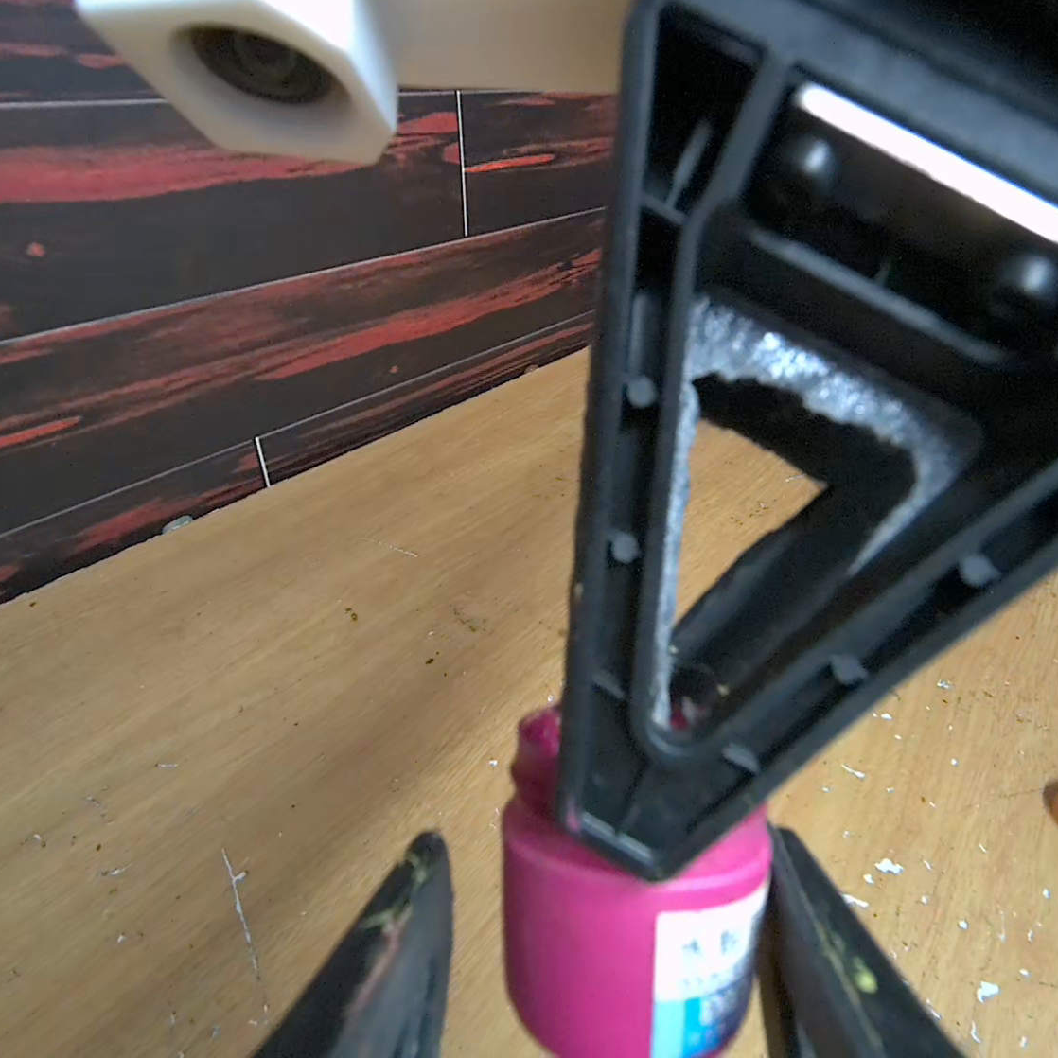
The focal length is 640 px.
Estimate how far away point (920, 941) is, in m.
0.257
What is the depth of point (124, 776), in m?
0.307
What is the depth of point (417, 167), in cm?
52.4
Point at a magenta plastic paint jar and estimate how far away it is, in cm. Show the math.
Pixel: (629, 957)
Edges: (503, 882), (767, 882)
Size in the image = 767 - 503 = 264 px
Actual size ≈ 3.3 cm
Distance from the camera = focal length × actual size / size in the image = 640 × 3.3 / 264 = 8.0 cm
